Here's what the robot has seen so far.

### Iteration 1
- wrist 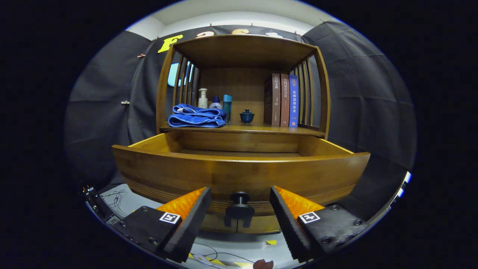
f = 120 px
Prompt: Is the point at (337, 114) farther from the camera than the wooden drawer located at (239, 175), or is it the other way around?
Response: the point at (337, 114)

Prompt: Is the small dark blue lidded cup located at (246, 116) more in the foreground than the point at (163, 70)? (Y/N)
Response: N

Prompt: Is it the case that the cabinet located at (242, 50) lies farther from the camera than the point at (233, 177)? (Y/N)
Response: Y

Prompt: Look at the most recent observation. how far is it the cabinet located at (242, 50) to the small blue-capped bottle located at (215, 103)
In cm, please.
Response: 30.6 cm

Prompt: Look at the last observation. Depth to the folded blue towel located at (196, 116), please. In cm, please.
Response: 34.9 cm


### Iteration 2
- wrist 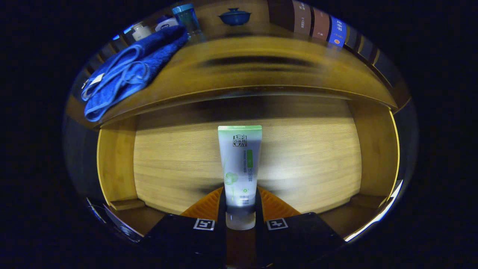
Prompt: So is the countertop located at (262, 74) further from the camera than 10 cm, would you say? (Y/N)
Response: N

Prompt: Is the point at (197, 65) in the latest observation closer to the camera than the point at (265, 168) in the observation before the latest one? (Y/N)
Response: Y

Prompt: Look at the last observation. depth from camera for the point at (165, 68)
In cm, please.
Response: 9.6 cm

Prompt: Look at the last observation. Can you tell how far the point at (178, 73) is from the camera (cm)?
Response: 9.0 cm

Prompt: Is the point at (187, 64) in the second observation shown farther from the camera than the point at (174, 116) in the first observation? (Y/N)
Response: N

